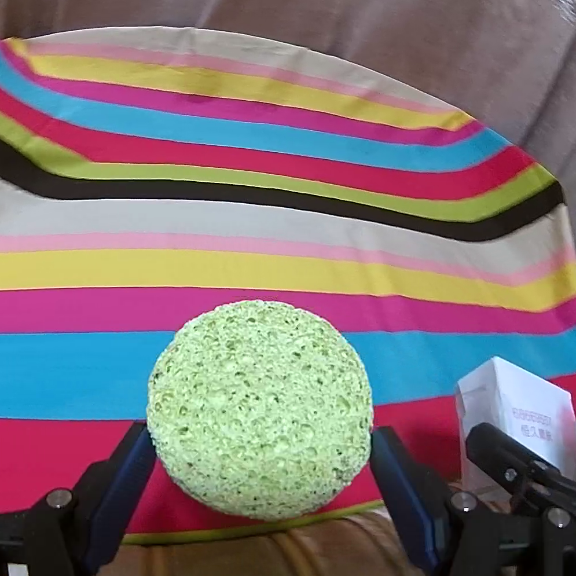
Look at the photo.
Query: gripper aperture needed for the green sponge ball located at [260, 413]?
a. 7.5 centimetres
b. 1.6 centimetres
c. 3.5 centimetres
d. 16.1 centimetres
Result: a.
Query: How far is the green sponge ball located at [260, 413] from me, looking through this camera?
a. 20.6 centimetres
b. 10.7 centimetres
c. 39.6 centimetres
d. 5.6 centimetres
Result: b.
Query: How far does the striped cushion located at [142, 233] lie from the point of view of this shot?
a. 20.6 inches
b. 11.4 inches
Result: b.
